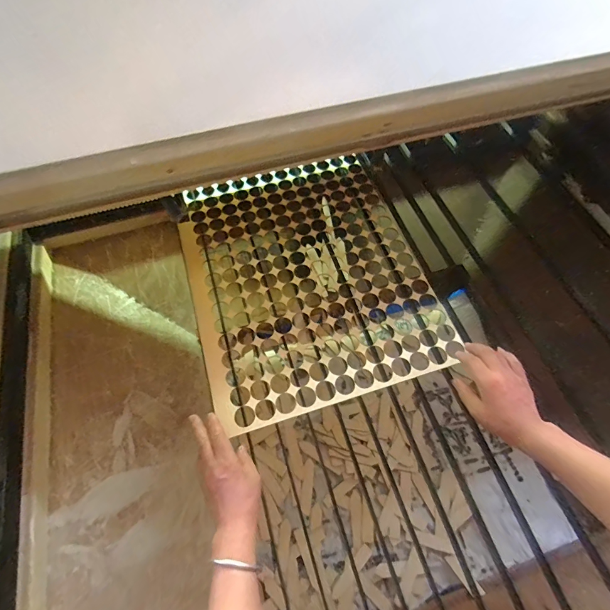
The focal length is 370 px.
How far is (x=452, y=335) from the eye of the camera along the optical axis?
0.675m

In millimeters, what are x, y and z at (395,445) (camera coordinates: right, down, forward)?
(220, 340, 885)

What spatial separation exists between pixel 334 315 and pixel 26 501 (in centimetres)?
60.2

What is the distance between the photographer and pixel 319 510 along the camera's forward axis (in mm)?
827

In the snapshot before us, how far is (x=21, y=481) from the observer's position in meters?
0.604

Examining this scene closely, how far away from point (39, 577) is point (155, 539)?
6.71 inches

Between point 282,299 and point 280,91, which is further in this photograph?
point 280,91

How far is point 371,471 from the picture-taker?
840 mm

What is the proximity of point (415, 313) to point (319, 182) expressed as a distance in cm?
40.4

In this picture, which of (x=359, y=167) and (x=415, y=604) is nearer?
(x=415, y=604)

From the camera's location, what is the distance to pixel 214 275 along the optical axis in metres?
0.759

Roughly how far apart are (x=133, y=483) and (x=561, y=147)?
131.9cm

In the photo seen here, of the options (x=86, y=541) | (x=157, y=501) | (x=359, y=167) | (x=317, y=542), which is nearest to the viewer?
(x=86, y=541)

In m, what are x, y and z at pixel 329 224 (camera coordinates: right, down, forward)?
(0.054, -0.180, 0.816)

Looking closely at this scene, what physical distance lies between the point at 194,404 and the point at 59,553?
0.339 meters

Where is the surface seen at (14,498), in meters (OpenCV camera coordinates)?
(-0.466, 0.311, 0.586)

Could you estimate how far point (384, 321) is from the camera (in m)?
0.699

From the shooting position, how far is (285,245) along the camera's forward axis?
0.792 metres

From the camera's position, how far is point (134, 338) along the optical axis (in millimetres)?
862

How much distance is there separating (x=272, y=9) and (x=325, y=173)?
1.211ft

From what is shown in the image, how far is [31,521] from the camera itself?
58.9cm

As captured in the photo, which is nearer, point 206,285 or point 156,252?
point 206,285

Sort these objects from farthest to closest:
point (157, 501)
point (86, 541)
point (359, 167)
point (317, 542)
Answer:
1. point (359, 167)
2. point (317, 542)
3. point (157, 501)
4. point (86, 541)
